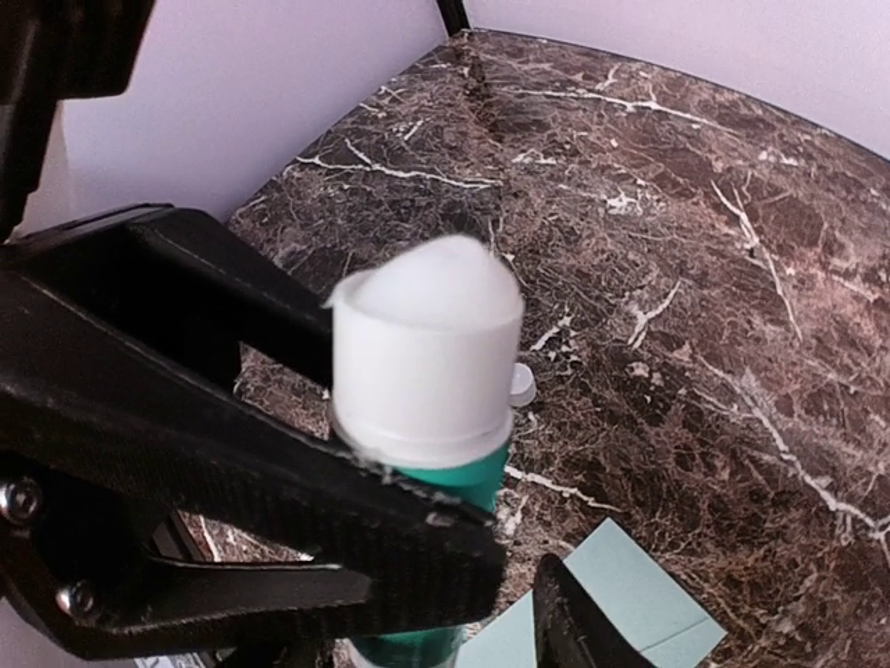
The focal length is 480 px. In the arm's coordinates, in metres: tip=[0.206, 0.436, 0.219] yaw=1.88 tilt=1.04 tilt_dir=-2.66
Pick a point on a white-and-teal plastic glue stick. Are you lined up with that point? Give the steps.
White-and-teal plastic glue stick: at (427, 323)
Spot straight below the gripper: (433, 577)
Gap right in the image ≈ 0.018 m
Gap up in the image ≈ 0.020 m
Image right, in the arm's axes = (cos(yaw), sin(yaw)) = (cos(1.88), sin(1.88)) = (-0.304, 0.953)
Image up, in the arm's axes = (-sin(yaw), cos(yaw)) = (-0.953, -0.304)
Move = gap right × image right + gap up × image up = 0.018 × (-0.304, 0.953) + 0.020 × (-0.953, -0.304) = (-0.025, 0.011) m
New position = tip + move = (0.206, 0.436) + (-0.025, 0.011) = (0.181, 0.447) m
Length of the move = √((-0.025)² + 0.011²) = 0.027 m
Lined up (within 0.02 m)? 0.027 ≥ 0.02, so no
